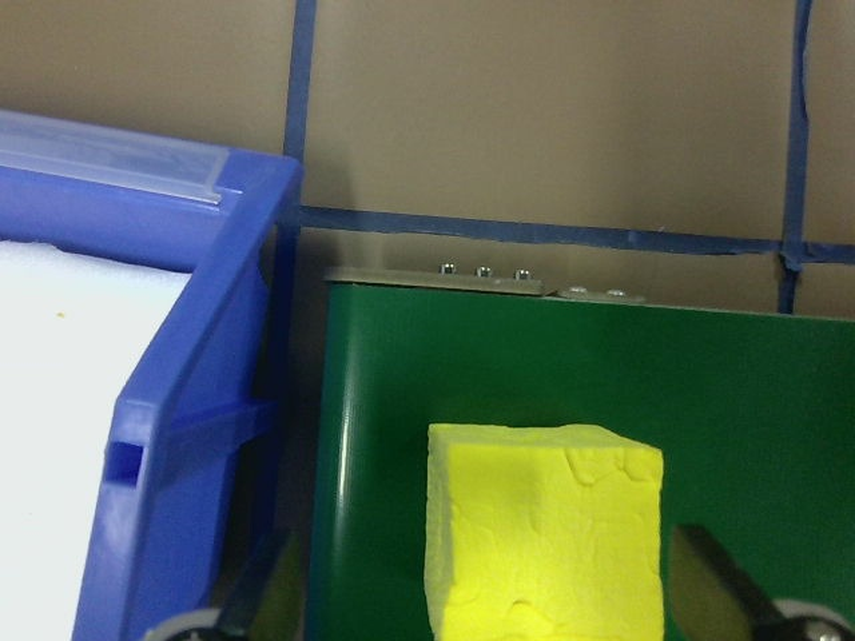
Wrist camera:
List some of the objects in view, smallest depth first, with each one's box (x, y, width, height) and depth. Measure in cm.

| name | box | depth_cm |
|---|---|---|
| yellow foam cube | [425, 425, 239, 216] | 16.8 |
| blue plastic bin | [0, 111, 301, 530] | 18.6 |
| green box | [307, 284, 548, 357] | 22.6 |
| white foam sheet | [0, 242, 190, 399] | 26.2 |

